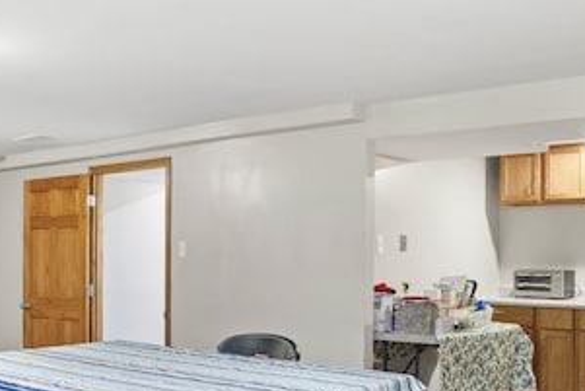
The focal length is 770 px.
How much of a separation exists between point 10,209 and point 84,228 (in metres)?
1.24

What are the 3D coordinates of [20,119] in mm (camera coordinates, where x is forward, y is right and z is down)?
(5399, -1849, -506)

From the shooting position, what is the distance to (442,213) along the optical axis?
6286 mm

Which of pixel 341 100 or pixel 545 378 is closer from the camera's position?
pixel 341 100

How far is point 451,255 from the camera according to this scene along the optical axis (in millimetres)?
6327

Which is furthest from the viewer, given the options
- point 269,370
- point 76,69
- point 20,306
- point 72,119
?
point 20,306

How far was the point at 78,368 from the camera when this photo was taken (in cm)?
326

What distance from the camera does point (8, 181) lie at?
738 cm

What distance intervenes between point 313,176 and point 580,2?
2.42 m

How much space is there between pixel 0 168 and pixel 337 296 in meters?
3.99

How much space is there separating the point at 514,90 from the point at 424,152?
3.38 feet

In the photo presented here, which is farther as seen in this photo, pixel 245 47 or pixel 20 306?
pixel 20 306

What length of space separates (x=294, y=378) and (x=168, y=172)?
3.22m

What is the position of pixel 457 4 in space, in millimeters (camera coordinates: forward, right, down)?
(2912, 620, -707)

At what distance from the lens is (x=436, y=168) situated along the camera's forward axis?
6.26m

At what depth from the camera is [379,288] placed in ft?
16.6

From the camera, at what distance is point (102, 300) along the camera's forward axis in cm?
648

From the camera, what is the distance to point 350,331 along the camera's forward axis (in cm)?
470

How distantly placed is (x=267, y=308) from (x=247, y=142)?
1.15 metres

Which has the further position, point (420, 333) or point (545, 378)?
point (545, 378)

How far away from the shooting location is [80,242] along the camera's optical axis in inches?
257

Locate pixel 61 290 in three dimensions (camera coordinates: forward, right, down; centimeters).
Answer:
(670, -199, 83)

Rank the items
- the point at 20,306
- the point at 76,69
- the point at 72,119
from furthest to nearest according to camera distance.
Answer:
the point at 20,306 → the point at 72,119 → the point at 76,69
